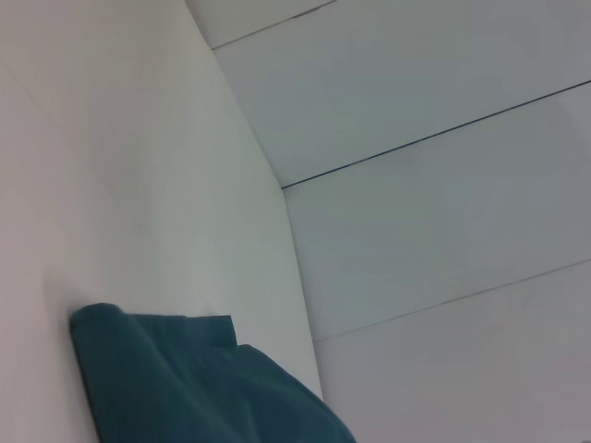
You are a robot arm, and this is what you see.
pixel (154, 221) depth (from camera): 465 mm
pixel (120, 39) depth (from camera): 530 mm
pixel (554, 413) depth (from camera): 811 mm
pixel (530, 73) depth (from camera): 1090 mm
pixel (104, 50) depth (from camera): 481 mm
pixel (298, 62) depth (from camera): 996 mm
